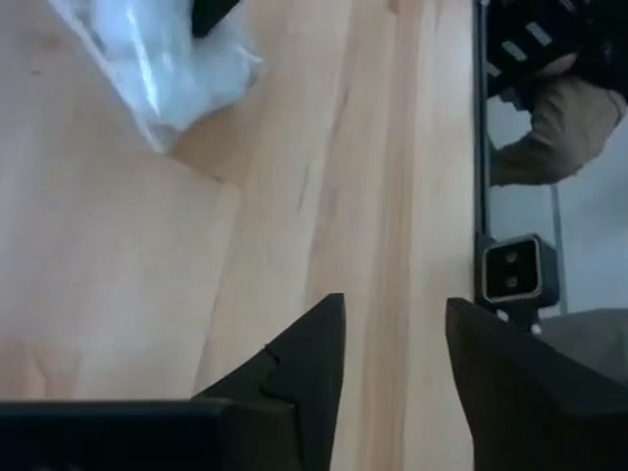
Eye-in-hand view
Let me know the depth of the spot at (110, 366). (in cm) 17.4 cm.
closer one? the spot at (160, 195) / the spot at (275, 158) The spot at (160, 195).
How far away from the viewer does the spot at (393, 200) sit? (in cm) 28.4 cm.
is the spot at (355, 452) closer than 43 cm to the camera Yes.
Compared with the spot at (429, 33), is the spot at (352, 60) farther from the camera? No.
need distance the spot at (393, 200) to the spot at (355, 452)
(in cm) 15.5 cm.
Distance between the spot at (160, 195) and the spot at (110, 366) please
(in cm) 7.6 cm.
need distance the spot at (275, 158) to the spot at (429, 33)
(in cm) 21.9 cm.
